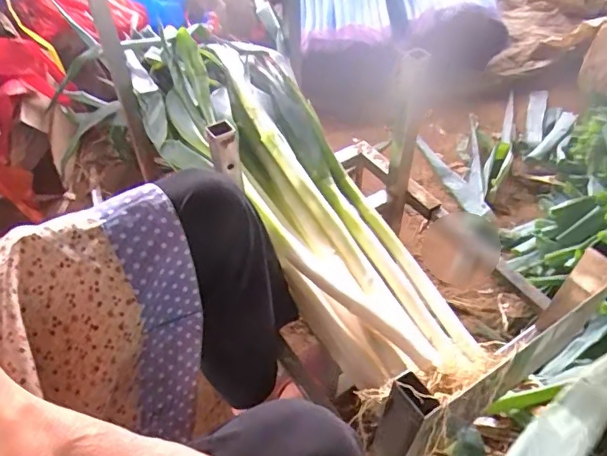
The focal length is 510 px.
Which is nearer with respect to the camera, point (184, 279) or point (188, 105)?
point (184, 279)

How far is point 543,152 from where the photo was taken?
1.099 meters

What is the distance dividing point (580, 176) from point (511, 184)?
0.448 feet

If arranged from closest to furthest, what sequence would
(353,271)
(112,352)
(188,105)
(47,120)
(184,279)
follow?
(112,352) → (184,279) → (353,271) → (188,105) → (47,120)

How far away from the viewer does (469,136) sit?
117.9 centimetres

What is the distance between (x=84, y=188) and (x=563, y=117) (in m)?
1.072

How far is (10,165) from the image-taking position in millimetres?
1016

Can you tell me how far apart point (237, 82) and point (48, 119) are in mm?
420

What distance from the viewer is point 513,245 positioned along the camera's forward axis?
38.21 inches

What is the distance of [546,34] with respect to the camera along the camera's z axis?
1.443m

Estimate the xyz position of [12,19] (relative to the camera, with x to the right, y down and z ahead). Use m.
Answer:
(-0.599, -0.429, 1.044)

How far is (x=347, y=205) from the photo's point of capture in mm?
753

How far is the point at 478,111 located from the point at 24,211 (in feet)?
3.555

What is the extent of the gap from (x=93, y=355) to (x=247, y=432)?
16.5cm

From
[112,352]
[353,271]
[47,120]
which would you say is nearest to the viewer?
[112,352]

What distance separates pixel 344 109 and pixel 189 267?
3.041 feet

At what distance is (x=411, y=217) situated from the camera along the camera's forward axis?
1.023 meters

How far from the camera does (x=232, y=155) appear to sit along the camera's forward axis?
587mm

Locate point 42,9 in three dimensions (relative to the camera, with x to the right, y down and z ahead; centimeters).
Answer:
(-61.3, -51.2, 119.1)

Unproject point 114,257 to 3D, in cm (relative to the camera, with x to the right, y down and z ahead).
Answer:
(-16.1, 2.5, 43.3)

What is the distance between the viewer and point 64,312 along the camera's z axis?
16.45 inches

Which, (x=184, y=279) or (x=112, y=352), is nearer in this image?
(x=112, y=352)

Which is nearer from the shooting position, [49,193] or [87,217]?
[87,217]
